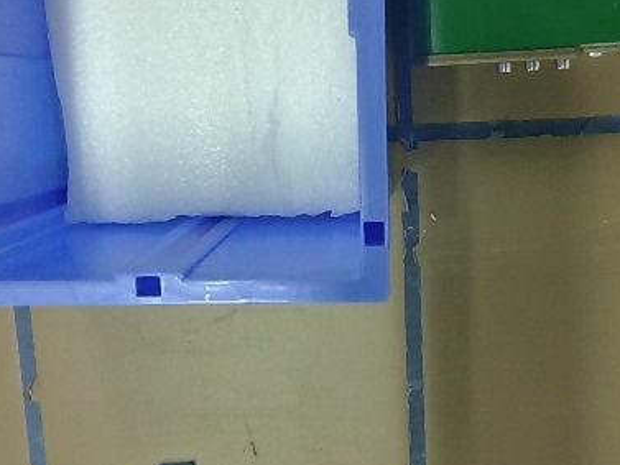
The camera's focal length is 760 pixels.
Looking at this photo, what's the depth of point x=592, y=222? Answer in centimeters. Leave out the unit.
43.8
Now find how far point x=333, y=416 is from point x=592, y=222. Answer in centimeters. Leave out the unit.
19.7
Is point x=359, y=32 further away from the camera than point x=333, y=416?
No
